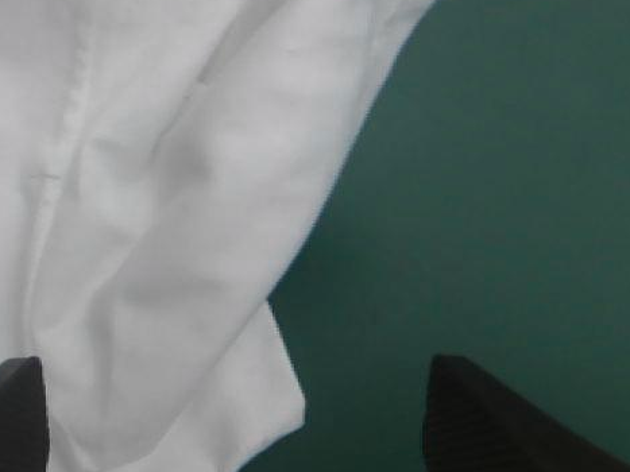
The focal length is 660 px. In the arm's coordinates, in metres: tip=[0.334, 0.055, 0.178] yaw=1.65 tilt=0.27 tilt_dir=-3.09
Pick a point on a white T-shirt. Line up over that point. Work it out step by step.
White T-shirt: pixel (70, 144)
Spot straight below the gripper: (225, 313)
Offset right in the picture ≈ -0.050 m
Offset up in the picture ≈ 0.049 m
Picture right, in the arm's axes = (cos(yaw), sin(yaw)) = (cos(1.65), sin(1.65)) = (-0.079, 0.997)
Picture up, in the arm's axes = (-sin(yaw), cos(yaw)) = (-0.997, -0.079)
Move = offset right × picture right + offset up × picture up = -0.050 × (-0.079, 0.997) + 0.049 × (-0.997, -0.079) = (-0.045, -0.054) m
Goal = tip + move = (0.334, 0.055) + (-0.045, -0.054) = (0.289, 0.001) m
Length of the move = √((-0.045)² + (-0.054)²) = 0.070 m
Lined up before moving (within 0.02 m)? 0.070 ≥ 0.02, so no
